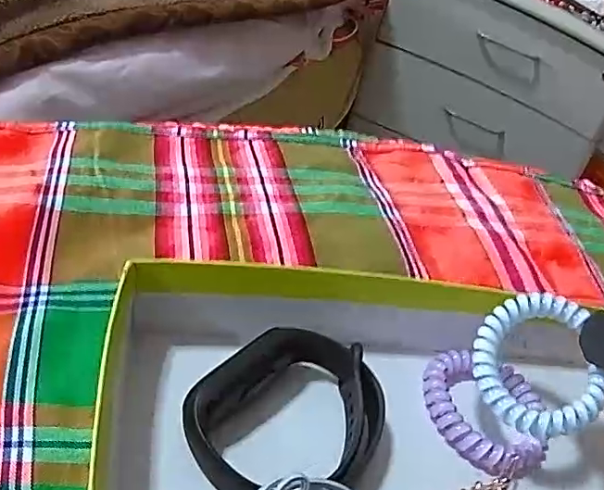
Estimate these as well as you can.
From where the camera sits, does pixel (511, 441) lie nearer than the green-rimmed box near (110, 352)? No.
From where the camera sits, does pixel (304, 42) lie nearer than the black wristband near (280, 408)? No.
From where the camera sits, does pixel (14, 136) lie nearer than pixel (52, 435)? No.
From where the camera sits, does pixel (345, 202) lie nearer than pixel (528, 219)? Yes.
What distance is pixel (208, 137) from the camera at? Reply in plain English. 307 mm from the camera.
